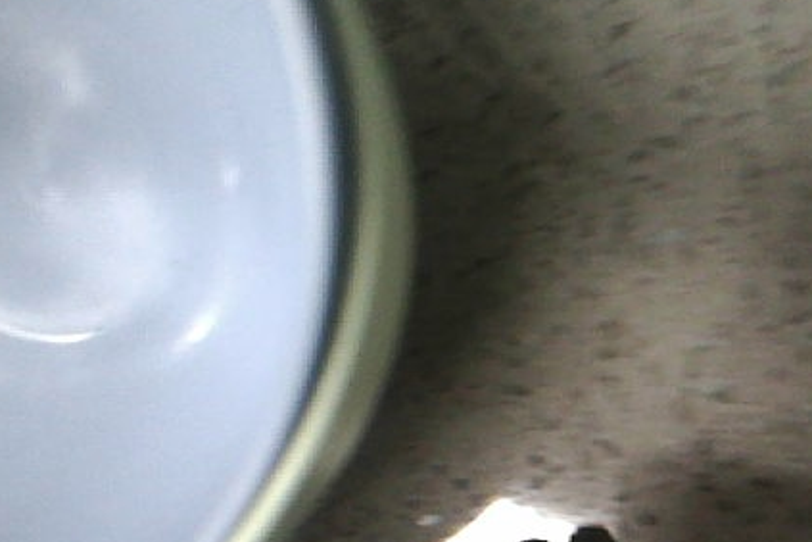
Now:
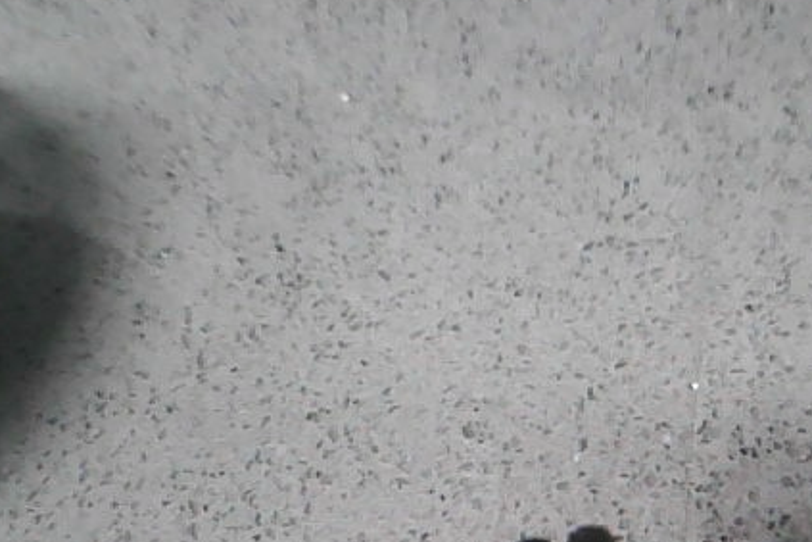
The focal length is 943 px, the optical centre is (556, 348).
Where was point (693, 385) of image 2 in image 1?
out of view
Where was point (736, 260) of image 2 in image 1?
out of view
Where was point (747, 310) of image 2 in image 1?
out of view
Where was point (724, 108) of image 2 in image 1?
out of view
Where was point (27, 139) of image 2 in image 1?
out of view
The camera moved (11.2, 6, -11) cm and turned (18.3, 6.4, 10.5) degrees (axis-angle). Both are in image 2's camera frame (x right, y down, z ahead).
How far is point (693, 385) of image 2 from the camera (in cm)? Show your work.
Match in image 1: out of view, so can't triangulate
Estimated depth ≈ 23.4 cm
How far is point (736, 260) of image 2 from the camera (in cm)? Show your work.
Match in image 1: out of view, so can't triangulate
Estimated depth ≈ 24.4 cm
